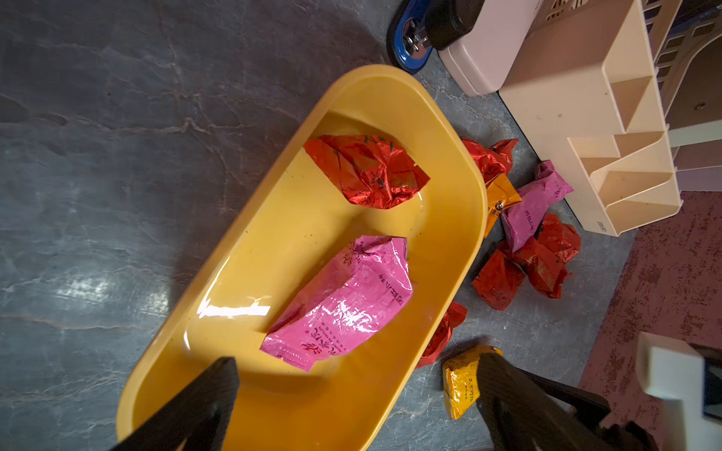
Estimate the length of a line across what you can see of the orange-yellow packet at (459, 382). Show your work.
Actual size ≈ 8.7 cm
Edge pixels: (446, 407), (481, 345)
Apparent size = sqrt((481 - 446)^2 + (407 - 345)^2) = 71 px
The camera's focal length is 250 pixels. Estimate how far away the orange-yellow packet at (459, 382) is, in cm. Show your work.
Distance from the camera = focal length * actual size / apparent size = 250 * 8.7 / 71 = 30.6 cm
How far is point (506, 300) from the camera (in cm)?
30.9
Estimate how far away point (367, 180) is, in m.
0.167
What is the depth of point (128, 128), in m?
0.144
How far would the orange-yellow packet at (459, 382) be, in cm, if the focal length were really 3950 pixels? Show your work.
Distance from the camera = focal length * actual size / apparent size = 3950 * 8.7 / 71 = 484.0 cm
